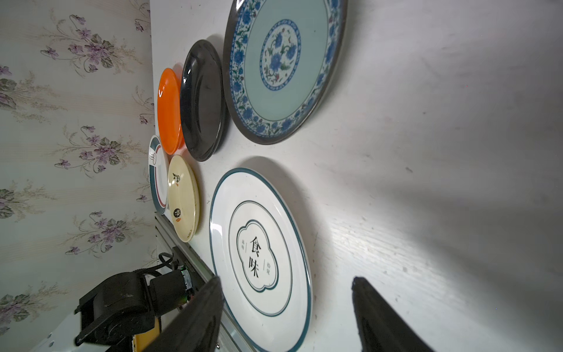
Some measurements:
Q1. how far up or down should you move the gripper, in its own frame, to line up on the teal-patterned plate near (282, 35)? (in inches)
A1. up: 4.4 in

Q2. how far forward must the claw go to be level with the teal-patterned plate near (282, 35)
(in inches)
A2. around 5.7 in

